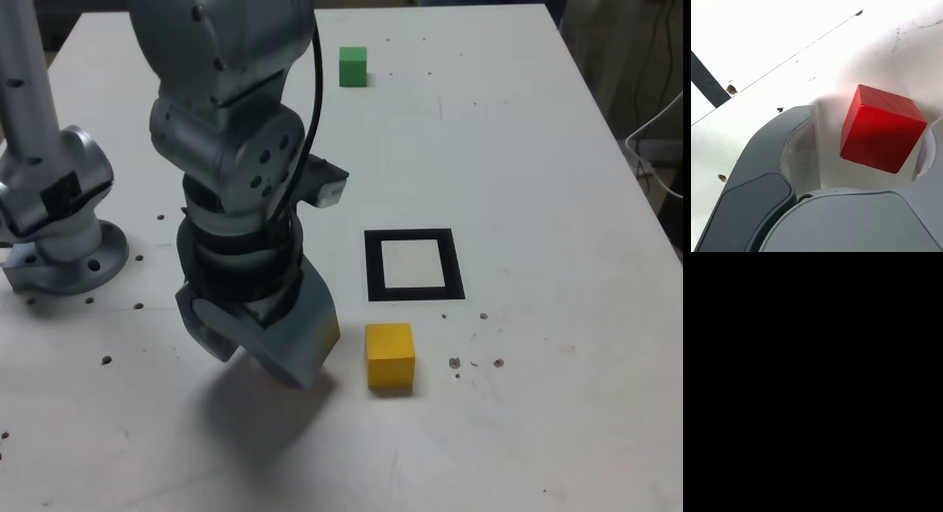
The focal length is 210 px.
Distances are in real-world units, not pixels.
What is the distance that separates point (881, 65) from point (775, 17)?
7.8 centimetres

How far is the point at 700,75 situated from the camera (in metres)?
0.164

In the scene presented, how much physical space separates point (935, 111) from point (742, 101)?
151 mm

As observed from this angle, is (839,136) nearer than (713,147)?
Yes

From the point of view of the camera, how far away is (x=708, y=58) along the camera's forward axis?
15.6cm

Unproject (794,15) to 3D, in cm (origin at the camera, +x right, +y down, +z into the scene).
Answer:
(-1.5, -7.3, 13.4)

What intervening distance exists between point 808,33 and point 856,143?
80 mm

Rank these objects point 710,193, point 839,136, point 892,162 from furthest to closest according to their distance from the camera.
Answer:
point 710,193 → point 839,136 → point 892,162

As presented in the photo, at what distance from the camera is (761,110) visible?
0.171 meters

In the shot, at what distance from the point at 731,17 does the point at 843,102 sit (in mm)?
100

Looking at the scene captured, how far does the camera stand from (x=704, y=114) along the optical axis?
18.1 centimetres

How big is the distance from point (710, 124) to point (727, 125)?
0.017m

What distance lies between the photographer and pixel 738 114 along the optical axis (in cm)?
17.6

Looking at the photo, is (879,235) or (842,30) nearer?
(879,235)

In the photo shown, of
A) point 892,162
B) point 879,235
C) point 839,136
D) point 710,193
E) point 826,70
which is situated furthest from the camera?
point 710,193

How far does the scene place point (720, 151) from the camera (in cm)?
19.9

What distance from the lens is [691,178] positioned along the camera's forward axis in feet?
0.737

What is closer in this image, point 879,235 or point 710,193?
point 879,235

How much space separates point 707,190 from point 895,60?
23.3 cm

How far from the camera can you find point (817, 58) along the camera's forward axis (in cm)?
14.5

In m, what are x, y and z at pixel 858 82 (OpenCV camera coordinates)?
(0.030, -0.031, 0.149)

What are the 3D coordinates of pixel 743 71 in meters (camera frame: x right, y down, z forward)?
(-0.057, -0.042, 0.157)

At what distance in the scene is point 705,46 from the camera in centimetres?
15.2
